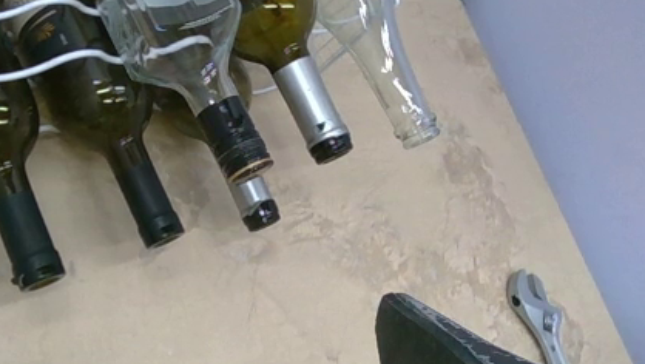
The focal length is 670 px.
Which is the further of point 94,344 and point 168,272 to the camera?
point 168,272

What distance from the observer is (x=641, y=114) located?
0.851 m

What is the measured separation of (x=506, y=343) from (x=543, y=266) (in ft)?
0.435

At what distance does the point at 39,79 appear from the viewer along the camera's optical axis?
0.435 m

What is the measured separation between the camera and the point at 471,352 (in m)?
0.108

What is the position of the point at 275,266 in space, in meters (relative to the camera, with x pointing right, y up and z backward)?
(-0.041, -0.070, -0.555)

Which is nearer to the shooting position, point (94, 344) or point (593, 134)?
point (94, 344)

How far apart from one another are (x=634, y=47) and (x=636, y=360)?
14.80 inches

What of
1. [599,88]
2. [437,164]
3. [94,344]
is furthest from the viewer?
[599,88]

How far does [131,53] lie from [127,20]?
0.020 metres

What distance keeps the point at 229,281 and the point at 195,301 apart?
3.6 cm

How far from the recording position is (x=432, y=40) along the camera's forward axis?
2.793 ft

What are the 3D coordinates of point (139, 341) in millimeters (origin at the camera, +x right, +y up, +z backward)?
(-128, -112, -450)

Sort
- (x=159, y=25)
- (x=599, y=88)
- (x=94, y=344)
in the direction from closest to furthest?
(x=159, y=25) → (x=94, y=344) → (x=599, y=88)

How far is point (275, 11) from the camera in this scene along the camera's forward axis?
0.433m

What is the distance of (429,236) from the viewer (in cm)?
69.2

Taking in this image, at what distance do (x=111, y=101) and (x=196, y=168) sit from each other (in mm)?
126

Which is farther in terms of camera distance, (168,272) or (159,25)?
(168,272)

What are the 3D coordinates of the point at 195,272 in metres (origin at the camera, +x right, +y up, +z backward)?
(-0.098, -0.069, -0.501)

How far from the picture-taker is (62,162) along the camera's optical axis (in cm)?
46.7

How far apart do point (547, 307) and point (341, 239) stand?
26.3 cm

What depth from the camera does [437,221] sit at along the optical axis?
71.1 centimetres

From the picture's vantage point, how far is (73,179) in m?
0.466
